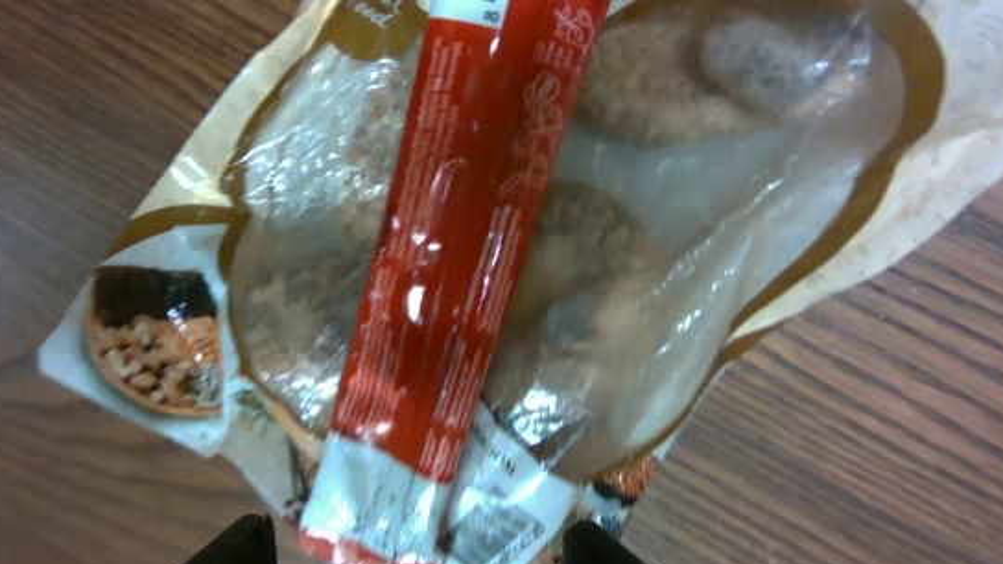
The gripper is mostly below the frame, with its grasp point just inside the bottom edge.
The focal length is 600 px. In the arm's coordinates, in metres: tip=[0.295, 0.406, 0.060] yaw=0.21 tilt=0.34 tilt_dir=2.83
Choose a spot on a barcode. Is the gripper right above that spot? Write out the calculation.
Barcode: pixel (496, 531)
Where the gripper would land: (467, 461)
Error right in the image ≈ 0.005 m
Error up in the image ≈ -0.019 m
Image right, in the arm's axes = (cos(yaw), sin(yaw)) = (cos(0.21), sin(0.21)) = (0.978, 0.208)
Image up, in the arm's axes = (-sin(yaw), cos(yaw)) = (-0.208, 0.978)
Move = error right × image right + error up × image up = 0.005 × (0.978, 0.208) + (-0.019) × (-0.208, 0.978) = (0.009, -0.018) m
Goal = tip + move = (0.295, 0.406) + (0.009, -0.018) = (0.304, 0.388) m
Length of the move = √(0.009² + (-0.018)²) = 0.02012 m
Lined up (within 0.02 m)? 0.02012 ≥ 0.02, so no
